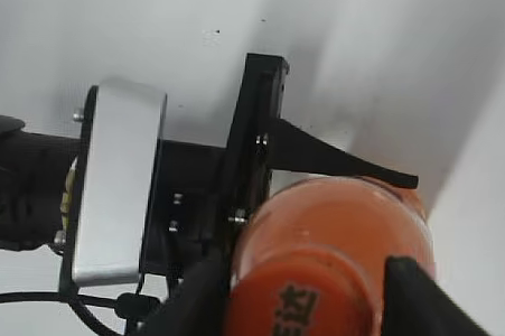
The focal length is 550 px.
How much distance separates the camera from the cap at pixel (300, 326)? (Unit: centimeters) Number only.
10.6
